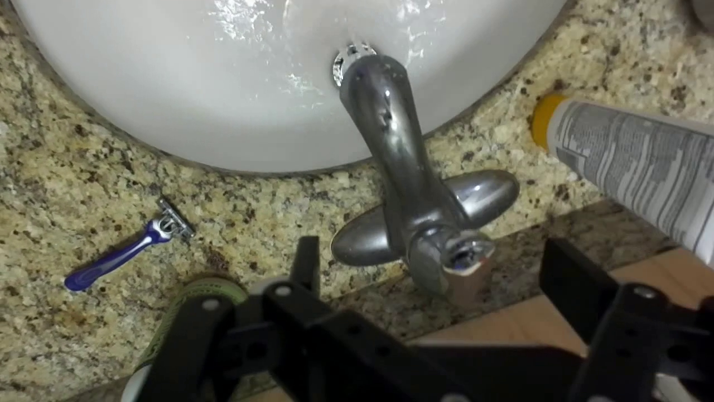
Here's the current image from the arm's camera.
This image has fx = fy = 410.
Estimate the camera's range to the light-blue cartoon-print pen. Not visible.
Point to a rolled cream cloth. No rolled cream cloth visible.
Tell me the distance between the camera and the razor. 31.1 centimeters.
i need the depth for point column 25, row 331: 36.2 centimeters.
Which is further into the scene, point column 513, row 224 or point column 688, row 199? Point column 513, row 224.
